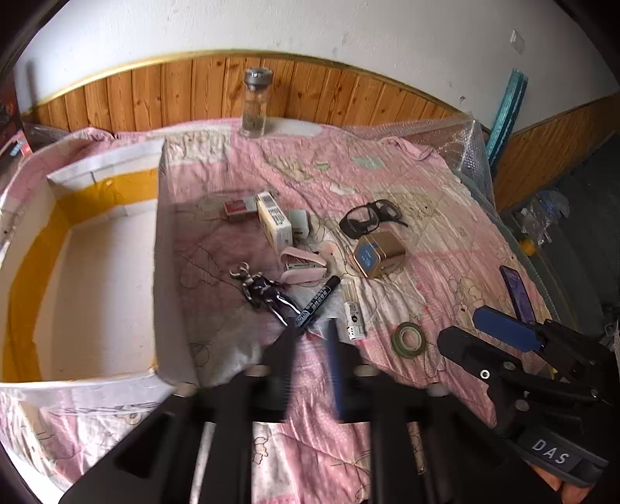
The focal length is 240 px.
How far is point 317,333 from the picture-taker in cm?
26.2

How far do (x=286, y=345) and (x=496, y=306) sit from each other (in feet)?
1.481

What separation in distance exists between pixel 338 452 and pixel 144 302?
10.66 inches

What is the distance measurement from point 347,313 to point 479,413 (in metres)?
0.251

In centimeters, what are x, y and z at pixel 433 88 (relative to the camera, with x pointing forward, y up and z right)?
(56.5, 59.1, 42.2)

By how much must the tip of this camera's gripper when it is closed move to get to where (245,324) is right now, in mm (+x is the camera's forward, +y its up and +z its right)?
(118, -33, -70)

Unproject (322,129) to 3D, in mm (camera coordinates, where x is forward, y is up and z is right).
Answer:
(626, 394, 37)

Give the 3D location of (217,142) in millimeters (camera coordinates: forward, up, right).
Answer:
(498, 294, -224)

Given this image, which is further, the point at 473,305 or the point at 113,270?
the point at 473,305

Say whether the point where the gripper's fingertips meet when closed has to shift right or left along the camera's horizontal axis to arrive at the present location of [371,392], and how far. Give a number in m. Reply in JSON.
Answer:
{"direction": "right", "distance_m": 0.021}

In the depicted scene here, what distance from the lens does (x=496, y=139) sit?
2.166ft

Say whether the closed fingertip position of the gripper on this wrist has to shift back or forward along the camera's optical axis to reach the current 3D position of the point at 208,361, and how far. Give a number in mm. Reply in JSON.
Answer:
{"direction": "forward", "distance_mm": 84}

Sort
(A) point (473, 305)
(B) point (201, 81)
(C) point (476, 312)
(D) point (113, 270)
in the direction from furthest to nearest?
1. (B) point (201, 81)
2. (A) point (473, 305)
3. (D) point (113, 270)
4. (C) point (476, 312)

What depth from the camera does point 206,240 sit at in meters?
0.310

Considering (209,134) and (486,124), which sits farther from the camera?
(486,124)

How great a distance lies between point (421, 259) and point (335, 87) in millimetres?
540

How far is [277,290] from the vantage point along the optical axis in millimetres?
281

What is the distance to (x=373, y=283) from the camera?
32.3cm

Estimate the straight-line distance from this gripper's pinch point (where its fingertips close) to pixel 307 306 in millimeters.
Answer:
139

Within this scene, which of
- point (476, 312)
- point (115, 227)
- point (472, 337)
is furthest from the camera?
point (115, 227)

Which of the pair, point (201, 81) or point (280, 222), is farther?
point (201, 81)

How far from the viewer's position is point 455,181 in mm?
646

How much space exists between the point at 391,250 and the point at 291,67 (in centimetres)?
55.8

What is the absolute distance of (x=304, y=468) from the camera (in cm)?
16.2

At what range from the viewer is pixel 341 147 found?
594 mm

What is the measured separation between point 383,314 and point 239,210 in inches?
9.90

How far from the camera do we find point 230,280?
0.916 ft
